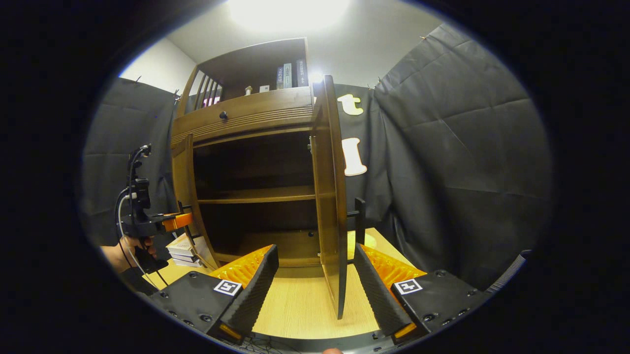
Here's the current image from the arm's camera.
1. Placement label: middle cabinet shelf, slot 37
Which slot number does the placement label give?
Slot 37
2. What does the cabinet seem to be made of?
Dark brown wood
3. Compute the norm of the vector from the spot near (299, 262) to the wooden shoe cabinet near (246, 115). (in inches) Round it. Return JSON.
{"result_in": 24}
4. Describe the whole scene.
A dark brown cabinet stands open on a light wood-look surface, with mostly empty shelves inside and a few items in its upper section. Black fabric hangs around it, and a bright light shines overhead. Gripper jaws with orange parts reach in from the bottom, and a hand holds another device at the left.
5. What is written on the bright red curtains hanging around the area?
The hanging curtains are black rather than red, and no writing is visible on them.
